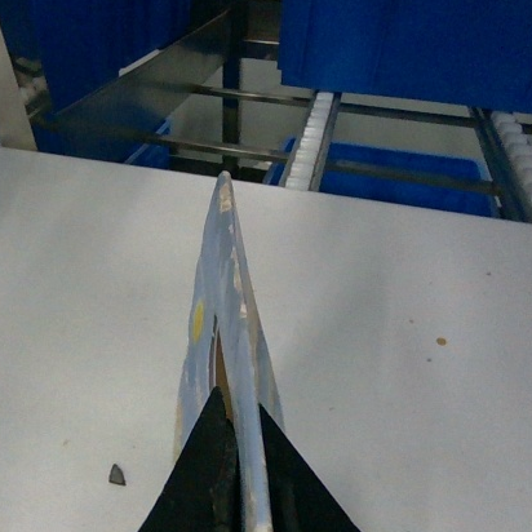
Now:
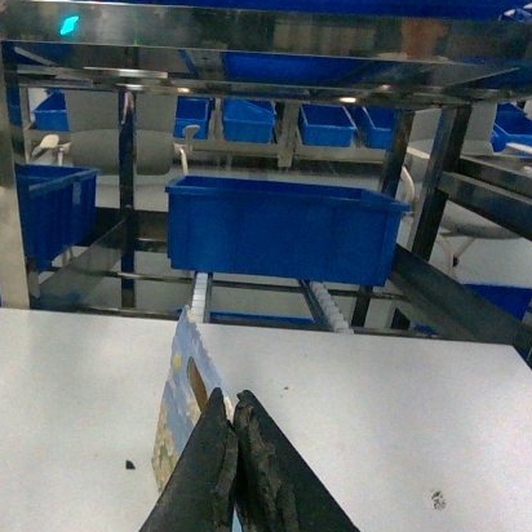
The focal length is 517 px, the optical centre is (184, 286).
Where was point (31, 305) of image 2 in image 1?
[39, 144]
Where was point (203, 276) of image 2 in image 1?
[325, 98]
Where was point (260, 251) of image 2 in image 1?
[421, 61]
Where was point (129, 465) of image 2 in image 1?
[117, 476]
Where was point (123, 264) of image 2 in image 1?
[225, 76]
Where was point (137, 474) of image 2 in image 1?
[127, 498]
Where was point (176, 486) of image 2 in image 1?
on the gripper
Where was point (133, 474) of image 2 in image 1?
[120, 497]
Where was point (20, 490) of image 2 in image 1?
out of view
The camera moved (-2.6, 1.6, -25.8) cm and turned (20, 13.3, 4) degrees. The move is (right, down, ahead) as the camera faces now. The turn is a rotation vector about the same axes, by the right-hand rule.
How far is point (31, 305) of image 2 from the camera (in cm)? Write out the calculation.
Match in image 1: (39, 144)
Lens distortion: small
Without the rotation = (39, 144) rotated by (-20, -13.3, -4) degrees = (-100, 339)
Parallax in x = -100 − 31 = -131 px
Pixels from centre = -100 − 184 = -284 px
Depth = (focal length × move right − pixels from centre × move ahead) / parallax = (517 × (-2.6) − (-284) × (-25.8)) / (-131) = (-1344.2 − 7327.2) / (-131) = -8671.4 / (-131) = 66.2 cm
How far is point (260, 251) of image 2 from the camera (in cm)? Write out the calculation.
Match in image 1: (421, 61)
Lens distortion: small
Without the rotation = (421, 61) rotated by (-20, -13.3, -4) degrees = (266, 253)
Parallax in x = 266 − 260 = 6 px, too small to triangulate
Depth ≈ 102.1 cm
